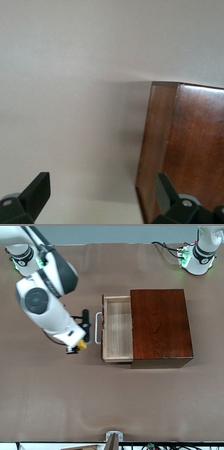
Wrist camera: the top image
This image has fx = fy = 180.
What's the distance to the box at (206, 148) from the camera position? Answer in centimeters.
Roughly 34.8 centimeters from the viewpoint.
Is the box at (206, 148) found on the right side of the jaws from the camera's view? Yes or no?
yes
